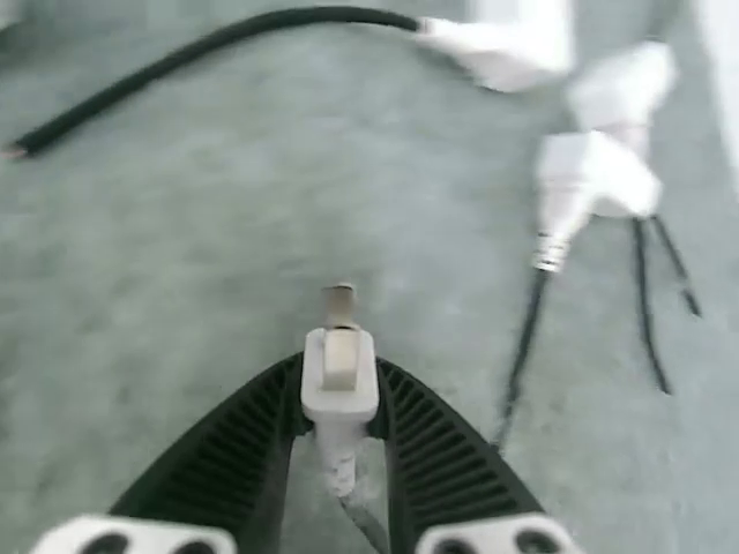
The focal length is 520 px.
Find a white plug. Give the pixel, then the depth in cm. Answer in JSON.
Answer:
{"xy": [337, 361], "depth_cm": 11.0}

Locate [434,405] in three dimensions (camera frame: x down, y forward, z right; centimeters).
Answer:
(2.7, 10.9, 1.1)

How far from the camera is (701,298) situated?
32.4cm

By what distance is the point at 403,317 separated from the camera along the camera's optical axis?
7.35 inches

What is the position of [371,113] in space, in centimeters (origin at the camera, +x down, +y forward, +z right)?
(-5.5, 17.5, -0.3)

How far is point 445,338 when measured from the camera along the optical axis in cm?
19.9

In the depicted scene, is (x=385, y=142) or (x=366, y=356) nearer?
(x=366, y=356)

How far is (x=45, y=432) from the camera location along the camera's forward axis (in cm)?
12.4

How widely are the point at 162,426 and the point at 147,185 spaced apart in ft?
0.210

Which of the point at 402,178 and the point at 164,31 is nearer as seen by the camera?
the point at 164,31

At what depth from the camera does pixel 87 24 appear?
126 millimetres

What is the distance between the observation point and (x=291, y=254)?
0.160m

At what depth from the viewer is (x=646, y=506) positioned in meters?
0.298

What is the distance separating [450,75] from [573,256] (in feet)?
0.345

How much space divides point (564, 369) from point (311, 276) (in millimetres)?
142

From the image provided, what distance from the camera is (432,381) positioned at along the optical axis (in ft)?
0.644

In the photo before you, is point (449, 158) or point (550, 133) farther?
point (550, 133)

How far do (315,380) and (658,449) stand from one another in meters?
0.270
